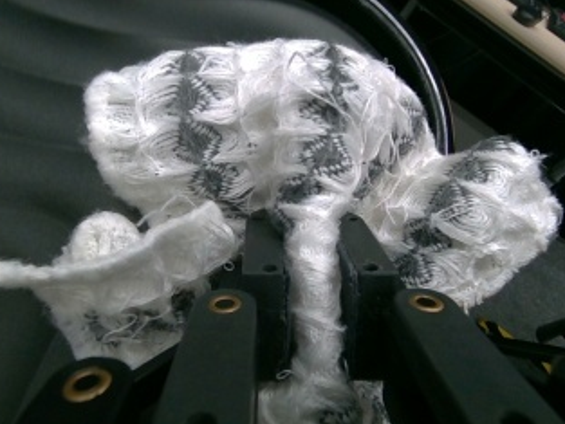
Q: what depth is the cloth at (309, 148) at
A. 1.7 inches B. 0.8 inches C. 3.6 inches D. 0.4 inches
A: C
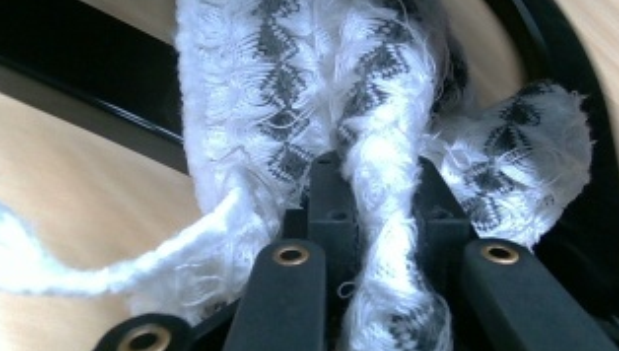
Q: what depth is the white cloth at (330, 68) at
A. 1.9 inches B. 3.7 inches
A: B
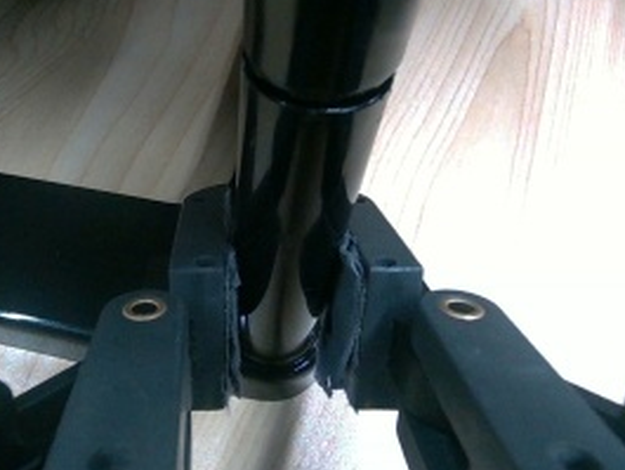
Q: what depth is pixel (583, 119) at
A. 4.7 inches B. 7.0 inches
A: B
